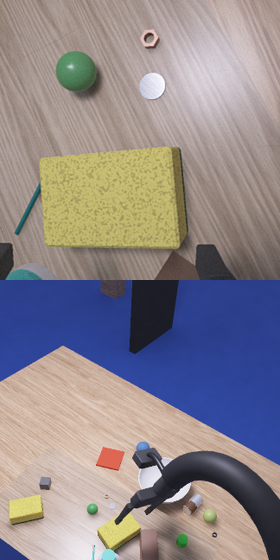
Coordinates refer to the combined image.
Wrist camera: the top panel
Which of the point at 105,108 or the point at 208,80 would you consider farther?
the point at 105,108

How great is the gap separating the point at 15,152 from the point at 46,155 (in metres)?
0.033

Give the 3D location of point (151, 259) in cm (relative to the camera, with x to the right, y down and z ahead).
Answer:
(0.9, 9.4, 24.5)

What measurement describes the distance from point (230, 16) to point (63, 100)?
5.96 inches

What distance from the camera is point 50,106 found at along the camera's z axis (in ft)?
0.906

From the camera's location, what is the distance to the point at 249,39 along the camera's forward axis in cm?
22.9

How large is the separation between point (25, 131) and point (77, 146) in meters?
0.055

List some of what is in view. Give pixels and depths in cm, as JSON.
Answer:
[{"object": "nut", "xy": [147, 34], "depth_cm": 24.7}, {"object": "sponge", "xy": [114, 199], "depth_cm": 21.4}, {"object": "ball", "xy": [76, 70], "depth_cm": 23.5}, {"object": "coin", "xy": [151, 86], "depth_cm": 24.6}]

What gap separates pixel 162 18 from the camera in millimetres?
247

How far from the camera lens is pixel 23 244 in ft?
0.922

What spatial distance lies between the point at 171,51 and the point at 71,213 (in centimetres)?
14.4

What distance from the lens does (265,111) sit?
223 mm

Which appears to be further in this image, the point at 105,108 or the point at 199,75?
the point at 105,108

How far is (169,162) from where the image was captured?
0.203 m

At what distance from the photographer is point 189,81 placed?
24.0 centimetres

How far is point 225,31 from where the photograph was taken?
0.770 feet

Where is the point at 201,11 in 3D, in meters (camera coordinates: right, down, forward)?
(0.047, -0.098, 0.238)
